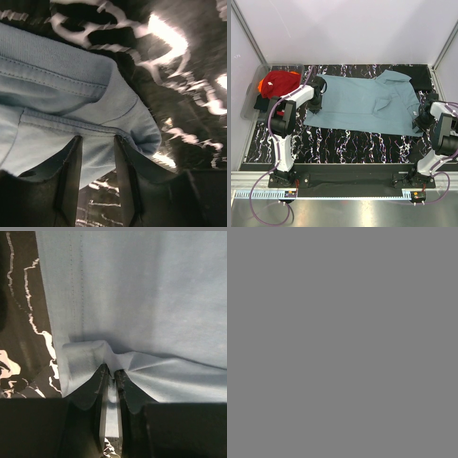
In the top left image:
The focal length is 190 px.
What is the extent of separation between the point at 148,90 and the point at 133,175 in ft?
0.210

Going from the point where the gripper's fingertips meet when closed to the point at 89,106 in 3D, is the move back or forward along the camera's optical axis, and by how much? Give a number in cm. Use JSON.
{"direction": "back", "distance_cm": 2.4}

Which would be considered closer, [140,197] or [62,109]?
[140,197]

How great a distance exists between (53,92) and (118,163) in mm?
65

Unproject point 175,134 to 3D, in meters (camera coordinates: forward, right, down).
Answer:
(0.151, 0.049, 0.016)

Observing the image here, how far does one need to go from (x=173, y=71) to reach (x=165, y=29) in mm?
26

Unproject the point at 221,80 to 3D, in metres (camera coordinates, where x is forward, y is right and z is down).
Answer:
(0.120, 0.067, -0.020)

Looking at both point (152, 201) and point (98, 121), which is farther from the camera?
point (98, 121)

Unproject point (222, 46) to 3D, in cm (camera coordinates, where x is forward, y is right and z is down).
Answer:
(10.5, 6.0, -3.7)

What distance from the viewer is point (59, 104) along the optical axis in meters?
0.125

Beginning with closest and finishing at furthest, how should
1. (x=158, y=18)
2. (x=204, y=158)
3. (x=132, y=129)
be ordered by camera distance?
(x=158, y=18) → (x=132, y=129) → (x=204, y=158)

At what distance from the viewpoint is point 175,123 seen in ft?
0.470

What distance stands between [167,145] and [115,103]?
6.6cm

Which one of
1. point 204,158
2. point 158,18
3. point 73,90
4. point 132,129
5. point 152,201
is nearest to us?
point 152,201

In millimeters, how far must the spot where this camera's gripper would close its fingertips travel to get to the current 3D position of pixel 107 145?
10

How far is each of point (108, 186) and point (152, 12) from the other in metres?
0.175

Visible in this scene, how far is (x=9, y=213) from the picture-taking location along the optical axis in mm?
37

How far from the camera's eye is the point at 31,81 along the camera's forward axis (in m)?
0.112

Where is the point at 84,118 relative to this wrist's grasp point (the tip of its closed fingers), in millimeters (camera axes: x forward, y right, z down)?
(-15, -8, -17)

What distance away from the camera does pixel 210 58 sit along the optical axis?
0.110 m

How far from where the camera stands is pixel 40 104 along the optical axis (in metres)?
0.125

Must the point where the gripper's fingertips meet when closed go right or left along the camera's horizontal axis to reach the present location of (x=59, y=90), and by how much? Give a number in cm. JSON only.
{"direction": "left", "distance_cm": 2.2}

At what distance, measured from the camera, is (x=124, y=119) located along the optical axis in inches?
5.28

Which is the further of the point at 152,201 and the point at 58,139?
the point at 58,139

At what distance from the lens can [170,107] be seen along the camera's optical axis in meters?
0.133

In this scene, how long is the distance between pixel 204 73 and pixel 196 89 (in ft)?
0.037

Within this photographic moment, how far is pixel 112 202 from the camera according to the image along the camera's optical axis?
0.234 meters
